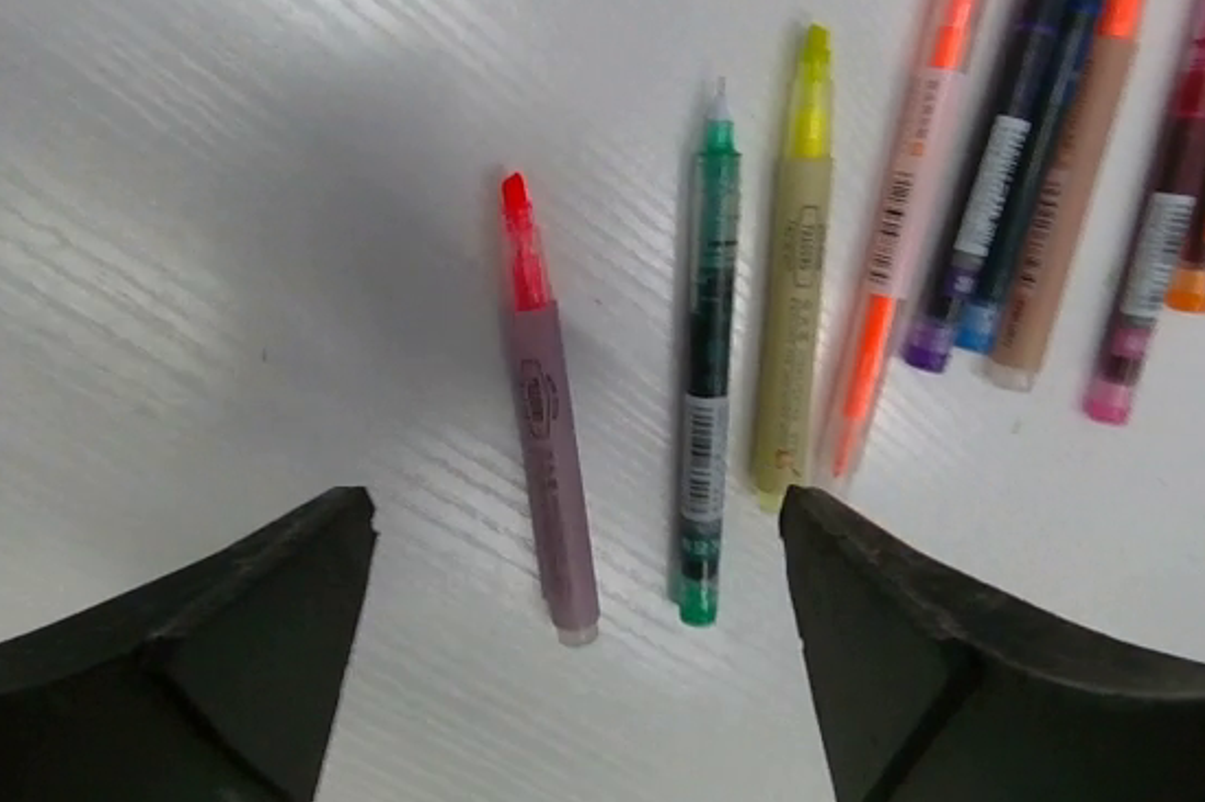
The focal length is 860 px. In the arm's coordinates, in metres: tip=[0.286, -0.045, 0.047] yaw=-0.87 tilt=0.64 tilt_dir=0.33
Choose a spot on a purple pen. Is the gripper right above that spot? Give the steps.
Purple pen: pixel (537, 338)
Spot straight below the gripper: (536, 439)
Gap right in the image: about 0.002 m
Gap up in the image: about 0.022 m
Image right, in the arm's axes = (cos(yaw), sin(yaw)) = (cos(-0.87), sin(-0.87)) = (0.645, -0.764)
Image up, in the arm's axes = (-sin(yaw), cos(yaw)) = (0.764, 0.645)
Move = gap right * image right + gap up * image up = 0.002 * (0.645, -0.764) + 0.022 * (0.764, 0.645) = (0.018, 0.013) m
Goal = tip + move = (0.286, -0.045) + (0.018, 0.013) = (0.304, -0.032) m
Distance to move = sqrt(0.018^2 + 0.013^2) = 0.022 m
Lined up (within 0.02 m)? 0.022 >= 0.02, so no
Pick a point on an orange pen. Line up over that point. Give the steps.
Orange pen: pixel (932, 108)
Spot straight below the gripper: (536, 439)
Gap right in the image: about 0.085 m
Gap up in the image: about 0.067 m
Image right, in the arm's axes = (cos(yaw), sin(yaw)) = (cos(-0.87), sin(-0.87)) = (0.645, -0.764)
Image up, in the arm's axes = (-sin(yaw), cos(yaw)) = (0.764, 0.645)
Move = gap right * image right + gap up * image up = 0.085 * (0.645, -0.764) + 0.067 * (0.764, 0.645) = (0.106, -0.022) m
Goal = tip + move = (0.286, -0.045) + (0.106, -0.022) = (0.392, -0.067) m
Distance to move = sqrt(0.106^2 + (-0.022)^2) = 0.108 m
Lined up to begin with (within 0.02 m)? 0.108 >= 0.02, so no
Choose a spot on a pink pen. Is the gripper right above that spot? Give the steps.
Pink pen: pixel (1195, 123)
Spot straight below the gripper: (536, 439)
Gap right in the image: about 0.156 m
Gap up in the image: about 0.064 m
Image right, in the arm's axes = (cos(yaw), sin(yaw)) = (cos(-0.87), sin(-0.87)) = (0.645, -0.764)
Image up, in the arm's axes = (-sin(yaw), cos(yaw)) = (0.764, 0.645)
Move = gap right * image right + gap up * image up = 0.156 * (0.645, -0.764) + 0.064 * (0.764, 0.645) = (0.150, -0.078) m
Goal = tip + move = (0.286, -0.045) + (0.150, -0.078) = (0.436, -0.123) m
Distance to move = sqrt(0.150^2 + (-0.078)^2) = 0.169 m
Lined up (within 0.02 m)? 0.169 >= 0.02, so no
